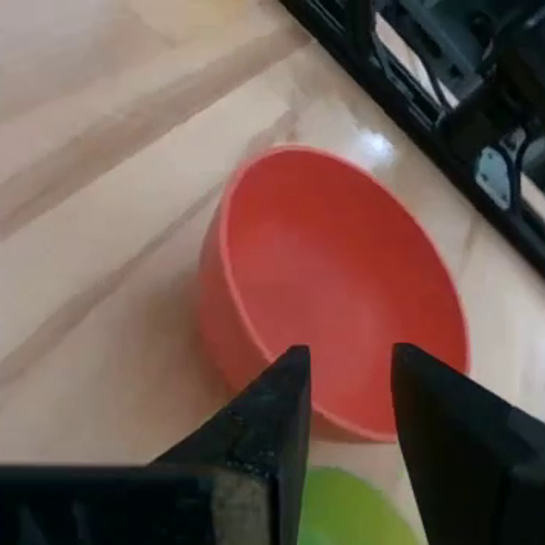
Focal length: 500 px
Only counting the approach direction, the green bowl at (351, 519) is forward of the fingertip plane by 0.08m.
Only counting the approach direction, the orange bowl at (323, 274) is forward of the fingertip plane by 0.18m.
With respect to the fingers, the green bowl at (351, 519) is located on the right.
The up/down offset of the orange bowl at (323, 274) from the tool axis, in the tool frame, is 0.04m down.
